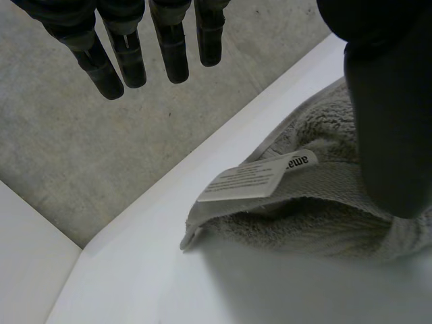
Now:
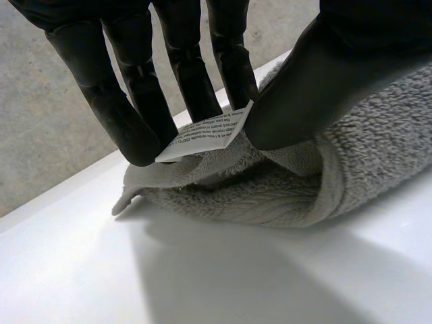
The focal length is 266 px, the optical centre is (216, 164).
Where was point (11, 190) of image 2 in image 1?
[111, 201]
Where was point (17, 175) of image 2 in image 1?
[113, 187]
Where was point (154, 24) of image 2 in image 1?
hidden
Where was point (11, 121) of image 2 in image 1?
[103, 142]
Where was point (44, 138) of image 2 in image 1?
[129, 153]
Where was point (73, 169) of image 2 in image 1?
[155, 176]
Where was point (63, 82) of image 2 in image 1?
[137, 101]
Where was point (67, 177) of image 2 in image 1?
[152, 184]
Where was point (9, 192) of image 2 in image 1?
[110, 203]
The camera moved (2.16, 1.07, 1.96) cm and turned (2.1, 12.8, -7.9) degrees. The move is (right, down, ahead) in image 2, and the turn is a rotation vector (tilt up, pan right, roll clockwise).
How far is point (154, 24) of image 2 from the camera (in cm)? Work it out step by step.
In image 1: hidden, so can't triangulate
Depth by eye ≈ 57.2 cm
